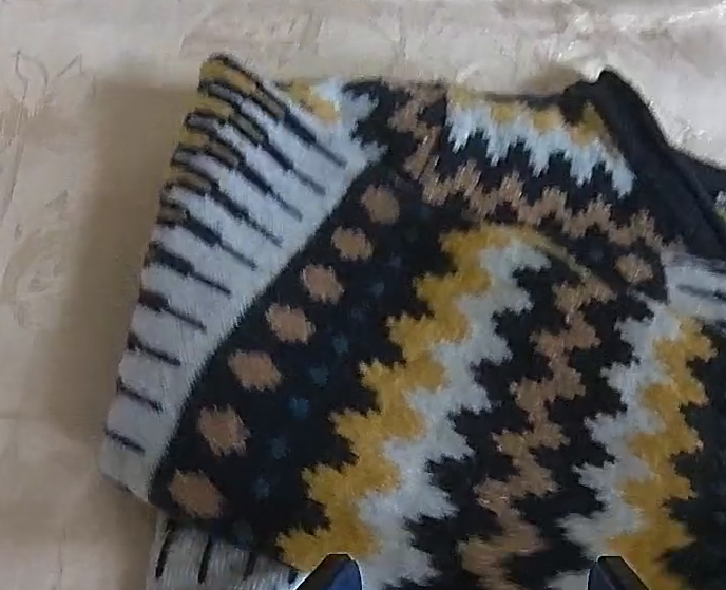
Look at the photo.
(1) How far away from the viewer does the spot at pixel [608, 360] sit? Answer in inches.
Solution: Roughly 8.9 inches.
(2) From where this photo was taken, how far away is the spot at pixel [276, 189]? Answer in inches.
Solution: Depth: 9.8 inches.
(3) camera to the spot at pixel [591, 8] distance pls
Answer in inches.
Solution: That's 15.0 inches.
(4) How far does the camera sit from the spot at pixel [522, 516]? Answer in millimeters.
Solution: The depth is 194 millimeters.
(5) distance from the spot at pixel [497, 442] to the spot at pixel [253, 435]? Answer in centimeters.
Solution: I get 6.5 centimeters.
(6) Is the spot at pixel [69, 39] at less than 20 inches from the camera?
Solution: yes
